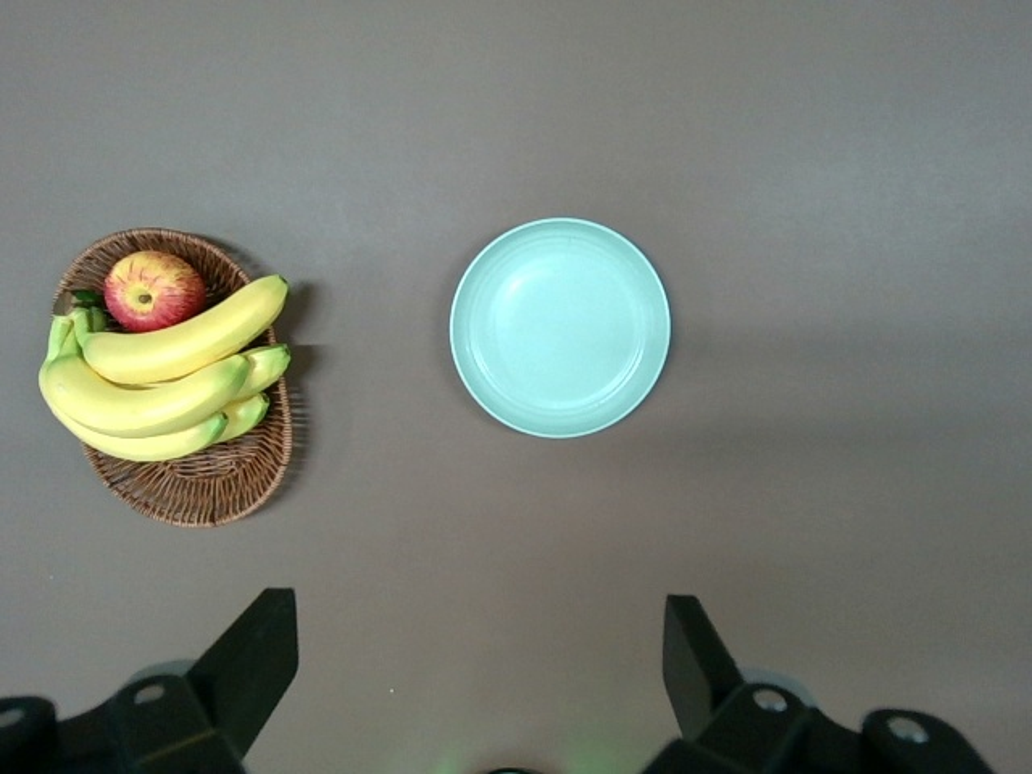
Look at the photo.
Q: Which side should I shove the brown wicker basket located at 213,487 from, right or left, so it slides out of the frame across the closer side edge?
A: right
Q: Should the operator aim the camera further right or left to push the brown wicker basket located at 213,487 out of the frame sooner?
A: right
